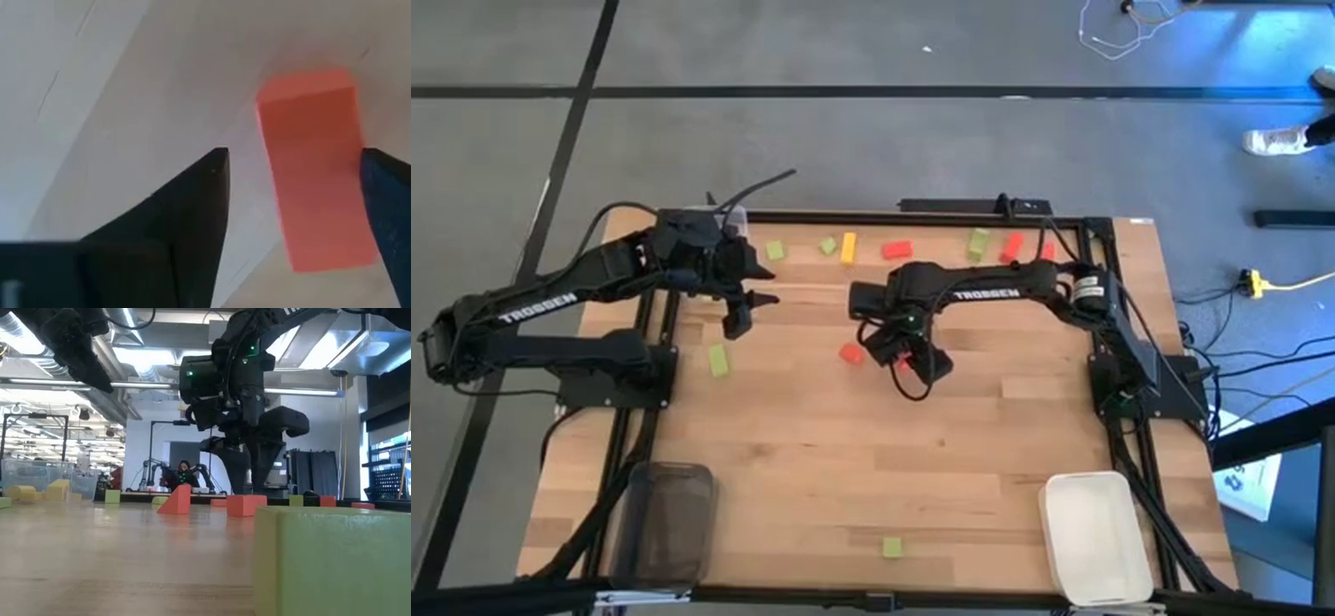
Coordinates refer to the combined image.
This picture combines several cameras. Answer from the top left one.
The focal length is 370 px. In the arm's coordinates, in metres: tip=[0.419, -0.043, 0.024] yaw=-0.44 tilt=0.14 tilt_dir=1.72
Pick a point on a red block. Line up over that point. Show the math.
Red block: pixel (310, 166)
Going straight down, the gripper lands at: (290, 164)
Error right in the picture ~ 0.007 m
Error up in the picture ~ 0.000 m
Picture right, in the arm's axes = (cos(yaw), sin(yaw)) = (cos(-0.44), sin(-0.44)) = (0.905, -0.426)
Picture up, in the arm's axes = (-sin(yaw), cos(yaw)) = (0.426, 0.905)
Move = error right * picture right + error up * picture up = 0.007 * (0.905, -0.426) + 0.000 * (0.426, 0.905) = (0.006, -0.003) m
New position = tip + move = (0.419, -0.043) + (0.006, -0.003) = (0.425, -0.046) m
Distance to move = sqrt(0.006**2 + (-0.003)**2) = 0.007 m
Already lined up (within 0.02 m)? 0.007 < 0.02, so yes
